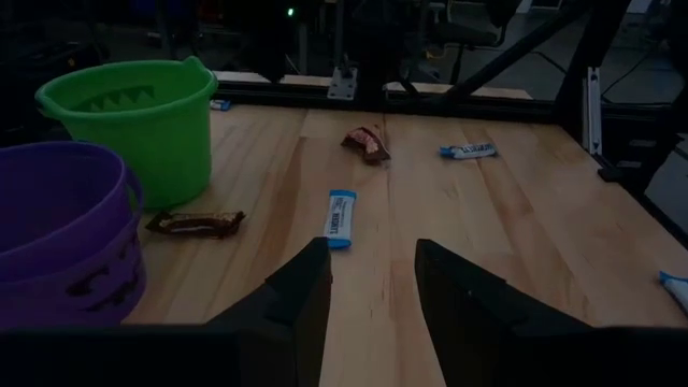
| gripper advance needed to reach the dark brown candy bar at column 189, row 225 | 24 cm |
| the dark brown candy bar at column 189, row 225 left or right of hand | left |
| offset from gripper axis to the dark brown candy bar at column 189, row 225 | left by 18 cm, then down by 10 cm |
